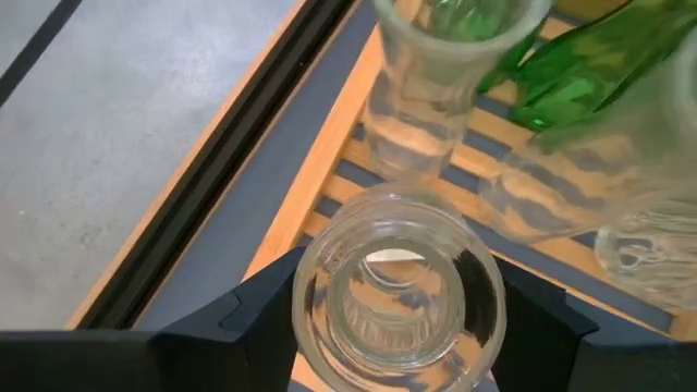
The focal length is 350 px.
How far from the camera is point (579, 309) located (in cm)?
6.7

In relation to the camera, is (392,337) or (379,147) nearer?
(392,337)

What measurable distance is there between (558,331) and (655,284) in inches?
7.92

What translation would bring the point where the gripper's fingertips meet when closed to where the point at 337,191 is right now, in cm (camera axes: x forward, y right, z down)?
(11.3, -1.9, -2.5)

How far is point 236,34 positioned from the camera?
123.2 centimetres

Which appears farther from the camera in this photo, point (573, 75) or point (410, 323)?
point (573, 75)

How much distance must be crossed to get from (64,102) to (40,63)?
0.630 feet

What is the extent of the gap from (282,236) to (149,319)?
0.340 ft

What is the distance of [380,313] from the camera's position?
0.310ft

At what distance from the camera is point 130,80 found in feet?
4.040

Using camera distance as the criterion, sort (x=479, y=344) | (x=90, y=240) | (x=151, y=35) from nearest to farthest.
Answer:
(x=479, y=344), (x=90, y=240), (x=151, y=35)

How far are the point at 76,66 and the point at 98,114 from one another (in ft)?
0.721

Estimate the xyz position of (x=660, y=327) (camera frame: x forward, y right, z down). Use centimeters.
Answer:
(20.2, 17.8, 7.4)

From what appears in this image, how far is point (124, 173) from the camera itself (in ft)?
3.816

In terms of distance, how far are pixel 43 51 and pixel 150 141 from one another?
0.577 meters

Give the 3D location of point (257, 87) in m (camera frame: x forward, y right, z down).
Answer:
(0.236, -0.063, -0.075)

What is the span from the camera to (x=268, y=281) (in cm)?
7.9

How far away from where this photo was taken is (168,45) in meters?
1.246

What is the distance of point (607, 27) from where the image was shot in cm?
21.7

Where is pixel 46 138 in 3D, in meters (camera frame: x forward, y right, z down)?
(1.212, -1.061, -0.212)

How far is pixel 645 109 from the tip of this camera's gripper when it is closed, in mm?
96

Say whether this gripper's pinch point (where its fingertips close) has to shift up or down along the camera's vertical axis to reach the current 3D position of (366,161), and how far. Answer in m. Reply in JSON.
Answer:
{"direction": "up", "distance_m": 0.043}

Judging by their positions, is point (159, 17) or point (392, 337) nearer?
point (392, 337)

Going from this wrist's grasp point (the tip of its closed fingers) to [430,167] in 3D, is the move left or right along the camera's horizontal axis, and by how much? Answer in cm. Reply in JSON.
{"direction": "right", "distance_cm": 3.8}

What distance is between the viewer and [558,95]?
221 millimetres

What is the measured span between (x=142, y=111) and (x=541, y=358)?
1.405 m

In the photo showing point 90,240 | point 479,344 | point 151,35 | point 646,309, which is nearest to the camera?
point 479,344
